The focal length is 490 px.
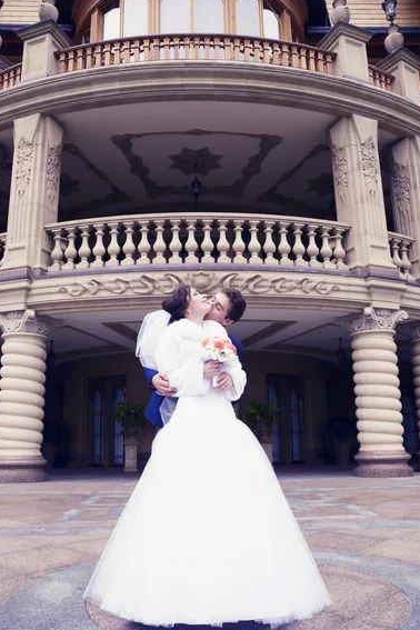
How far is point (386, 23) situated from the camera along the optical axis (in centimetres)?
1504

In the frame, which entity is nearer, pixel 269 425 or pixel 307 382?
pixel 269 425

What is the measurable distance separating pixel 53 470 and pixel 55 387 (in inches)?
115

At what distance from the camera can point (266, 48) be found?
1064 cm

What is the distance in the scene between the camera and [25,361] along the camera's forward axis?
9.08 metres

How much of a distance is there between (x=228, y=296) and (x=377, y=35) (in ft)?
47.4

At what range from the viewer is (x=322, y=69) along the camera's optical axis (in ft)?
35.7

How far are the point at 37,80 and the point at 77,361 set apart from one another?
297 inches

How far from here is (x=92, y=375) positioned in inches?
552

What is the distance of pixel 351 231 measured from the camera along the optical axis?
10005 millimetres

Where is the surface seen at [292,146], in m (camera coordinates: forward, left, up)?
(11.68, -1.94, 3.96)

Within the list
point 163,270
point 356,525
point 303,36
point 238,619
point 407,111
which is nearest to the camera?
point 238,619

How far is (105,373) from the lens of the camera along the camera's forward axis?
1383 cm

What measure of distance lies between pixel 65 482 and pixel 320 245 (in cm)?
772

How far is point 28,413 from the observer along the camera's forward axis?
29.3 feet

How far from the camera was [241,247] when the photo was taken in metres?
9.36

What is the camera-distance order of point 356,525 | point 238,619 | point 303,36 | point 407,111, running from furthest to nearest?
point 303,36 → point 407,111 → point 356,525 → point 238,619

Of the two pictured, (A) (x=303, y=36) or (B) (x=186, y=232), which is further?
(A) (x=303, y=36)

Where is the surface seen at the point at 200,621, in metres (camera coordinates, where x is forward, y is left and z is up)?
(2.13, 0.04, -1.33)

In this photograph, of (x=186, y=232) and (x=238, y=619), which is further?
(x=186, y=232)

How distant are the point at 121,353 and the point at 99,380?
1.24 meters

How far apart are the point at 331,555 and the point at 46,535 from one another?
247 cm

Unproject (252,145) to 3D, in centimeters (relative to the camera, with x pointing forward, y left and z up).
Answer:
(1167, -100, 398)
